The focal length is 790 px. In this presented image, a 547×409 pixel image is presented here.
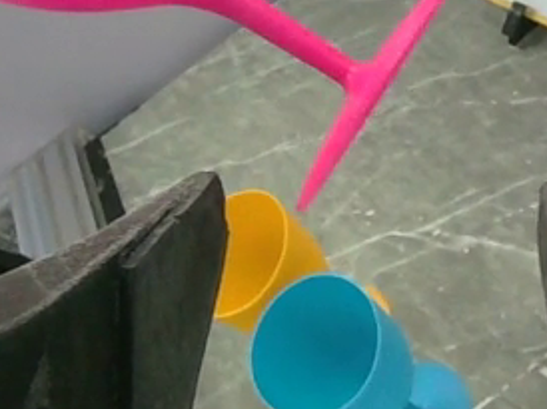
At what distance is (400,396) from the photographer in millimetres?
468

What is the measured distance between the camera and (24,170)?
952 mm

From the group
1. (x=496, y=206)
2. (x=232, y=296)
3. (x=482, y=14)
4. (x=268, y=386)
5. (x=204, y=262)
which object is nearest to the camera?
(x=204, y=262)

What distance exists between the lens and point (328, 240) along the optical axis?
689 millimetres

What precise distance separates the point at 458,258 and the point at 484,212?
42 millimetres

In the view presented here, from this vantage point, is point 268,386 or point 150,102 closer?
point 268,386

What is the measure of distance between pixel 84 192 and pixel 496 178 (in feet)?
1.491

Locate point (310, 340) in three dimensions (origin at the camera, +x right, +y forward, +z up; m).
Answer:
(0.025, 0.505, -0.083)

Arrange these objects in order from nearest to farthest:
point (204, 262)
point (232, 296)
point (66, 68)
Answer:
point (204, 262) → point (232, 296) → point (66, 68)

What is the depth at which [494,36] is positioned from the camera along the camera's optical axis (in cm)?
68.7

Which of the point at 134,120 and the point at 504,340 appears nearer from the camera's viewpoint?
the point at 504,340

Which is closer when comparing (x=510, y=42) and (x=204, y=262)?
(x=204, y=262)

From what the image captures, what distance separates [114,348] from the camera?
98 millimetres

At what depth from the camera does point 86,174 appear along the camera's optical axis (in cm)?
90.1

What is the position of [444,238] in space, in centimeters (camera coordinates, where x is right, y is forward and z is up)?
(13.7, 62.7, -2.8)

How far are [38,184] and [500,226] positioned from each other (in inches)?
21.28

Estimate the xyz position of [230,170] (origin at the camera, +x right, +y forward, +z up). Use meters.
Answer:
(-0.040, 0.791, 0.035)

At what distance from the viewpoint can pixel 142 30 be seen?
0.887 meters

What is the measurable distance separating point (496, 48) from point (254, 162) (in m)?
0.256

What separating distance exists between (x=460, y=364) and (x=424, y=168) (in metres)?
0.172

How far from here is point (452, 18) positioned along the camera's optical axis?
72.3 centimetres

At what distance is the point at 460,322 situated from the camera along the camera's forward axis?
59.0 cm
